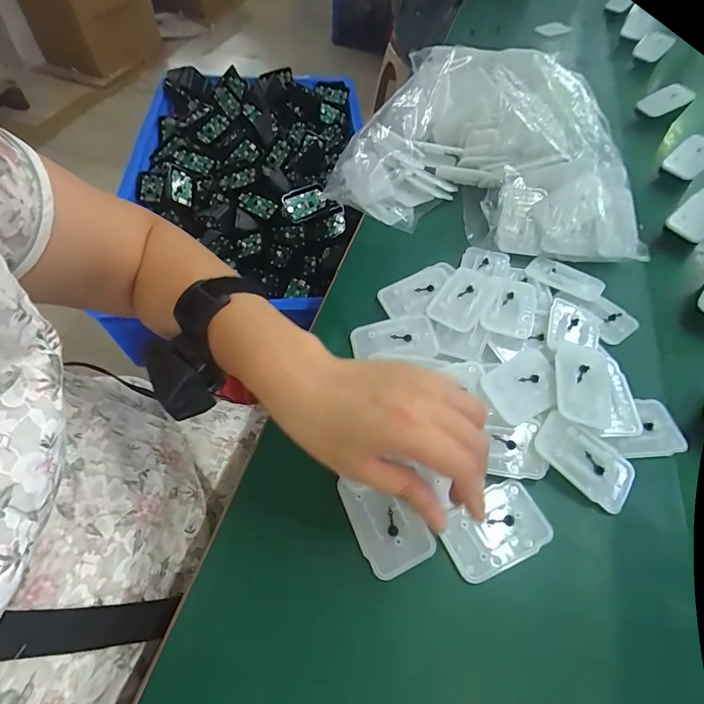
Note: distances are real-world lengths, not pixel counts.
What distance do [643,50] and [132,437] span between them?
93.6cm

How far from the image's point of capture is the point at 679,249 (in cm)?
43.0

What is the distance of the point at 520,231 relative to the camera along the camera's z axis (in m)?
0.390

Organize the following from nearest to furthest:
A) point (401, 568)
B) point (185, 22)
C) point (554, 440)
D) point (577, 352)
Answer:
point (401, 568) < point (554, 440) < point (577, 352) < point (185, 22)

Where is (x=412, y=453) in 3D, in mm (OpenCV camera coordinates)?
(30, 51, 202)

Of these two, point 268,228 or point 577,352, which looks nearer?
point 577,352

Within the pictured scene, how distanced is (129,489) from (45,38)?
6.754ft

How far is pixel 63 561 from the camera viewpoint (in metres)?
0.244

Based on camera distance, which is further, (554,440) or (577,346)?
(577,346)

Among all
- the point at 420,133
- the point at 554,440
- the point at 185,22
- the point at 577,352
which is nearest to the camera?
the point at 554,440

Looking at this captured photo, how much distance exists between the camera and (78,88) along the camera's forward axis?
5.432 ft

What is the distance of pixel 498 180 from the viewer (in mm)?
406

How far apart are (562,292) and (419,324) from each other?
14.1 cm

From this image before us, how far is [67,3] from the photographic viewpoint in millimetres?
1393

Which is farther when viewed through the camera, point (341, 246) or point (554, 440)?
point (341, 246)

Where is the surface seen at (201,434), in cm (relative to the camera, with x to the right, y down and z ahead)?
(-15.2, 8.3, 40.4)

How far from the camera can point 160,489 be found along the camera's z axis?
31.5 centimetres

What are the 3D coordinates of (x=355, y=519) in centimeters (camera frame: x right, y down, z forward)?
(0.2, 11.0, 26.3)

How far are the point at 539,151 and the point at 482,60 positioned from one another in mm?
135

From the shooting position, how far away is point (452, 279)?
0.364 m

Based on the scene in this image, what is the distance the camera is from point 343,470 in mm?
218

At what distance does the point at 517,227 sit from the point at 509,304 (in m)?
0.095

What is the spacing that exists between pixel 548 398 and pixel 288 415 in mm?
198
